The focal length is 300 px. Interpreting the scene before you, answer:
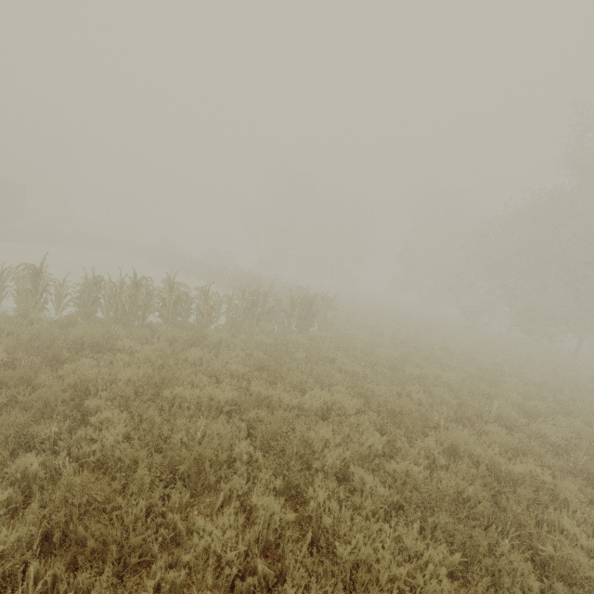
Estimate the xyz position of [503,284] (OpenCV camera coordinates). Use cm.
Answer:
(1651, -100, 2375)

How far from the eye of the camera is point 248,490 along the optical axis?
3695mm

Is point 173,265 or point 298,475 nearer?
point 298,475

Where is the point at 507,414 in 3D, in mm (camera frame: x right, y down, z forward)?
(5090, 2843, 7191)

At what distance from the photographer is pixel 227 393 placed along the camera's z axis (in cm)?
568

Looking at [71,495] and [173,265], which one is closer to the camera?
[71,495]

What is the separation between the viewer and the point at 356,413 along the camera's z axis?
20.9 feet

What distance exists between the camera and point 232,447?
4.12 meters

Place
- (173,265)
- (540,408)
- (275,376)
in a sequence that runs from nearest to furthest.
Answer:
(275,376) → (540,408) → (173,265)

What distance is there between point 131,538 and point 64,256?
103 feet

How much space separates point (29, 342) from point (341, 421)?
6459 mm

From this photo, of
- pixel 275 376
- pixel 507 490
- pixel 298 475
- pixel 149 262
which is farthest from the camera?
pixel 149 262

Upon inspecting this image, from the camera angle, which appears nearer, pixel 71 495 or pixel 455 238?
pixel 71 495

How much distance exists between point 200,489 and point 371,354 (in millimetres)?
8500

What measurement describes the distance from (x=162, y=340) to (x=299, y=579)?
687cm

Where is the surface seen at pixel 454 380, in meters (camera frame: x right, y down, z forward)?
(5.23, 2.79, 9.88)

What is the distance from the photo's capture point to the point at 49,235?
99.5 feet

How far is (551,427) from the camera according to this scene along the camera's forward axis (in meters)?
6.57
